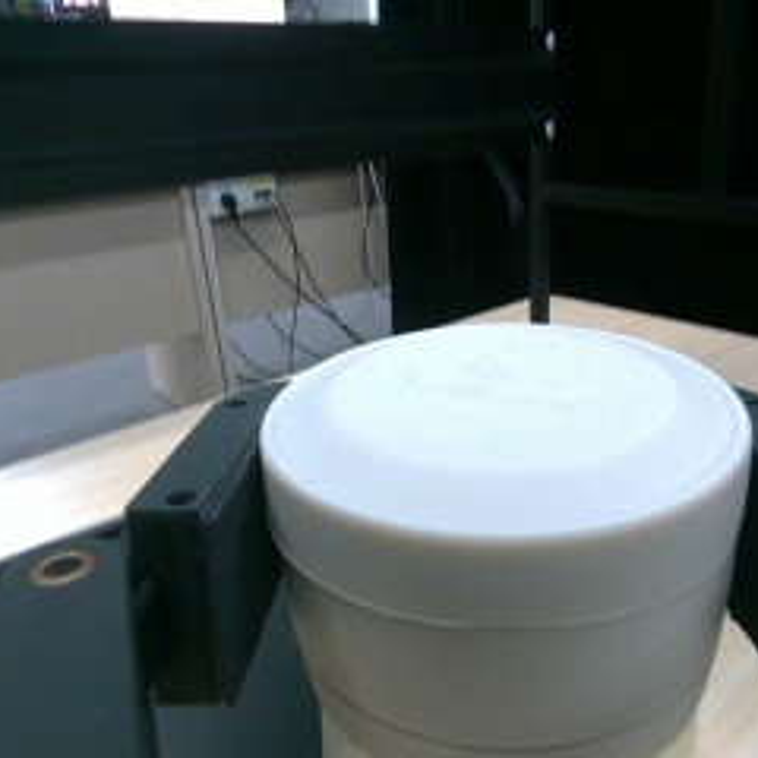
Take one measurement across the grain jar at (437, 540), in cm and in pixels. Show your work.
Physical size ≈ 5.1 cm
Edges: (273, 540), (734, 540)
Size in the image = 734 - 273 = 461 px
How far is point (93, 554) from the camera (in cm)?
7.0
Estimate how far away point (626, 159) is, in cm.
119.3
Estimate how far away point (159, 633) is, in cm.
7.2
